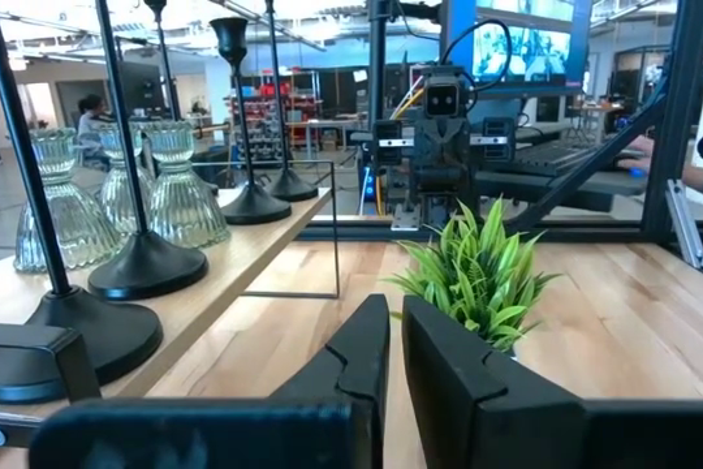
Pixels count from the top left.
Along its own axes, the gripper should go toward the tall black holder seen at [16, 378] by 5.0 inches to the left and 1.5 inches down.
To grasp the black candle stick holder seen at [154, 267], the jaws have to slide left.
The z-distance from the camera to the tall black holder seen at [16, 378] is 5.6 inches.
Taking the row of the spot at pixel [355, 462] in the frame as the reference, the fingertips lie above it.
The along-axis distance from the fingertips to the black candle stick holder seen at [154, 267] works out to 4.6 inches.
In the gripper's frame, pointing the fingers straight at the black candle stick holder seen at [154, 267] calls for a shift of 4.8 inches to the left and 1.5 inches down.
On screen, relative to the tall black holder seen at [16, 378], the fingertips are higher.
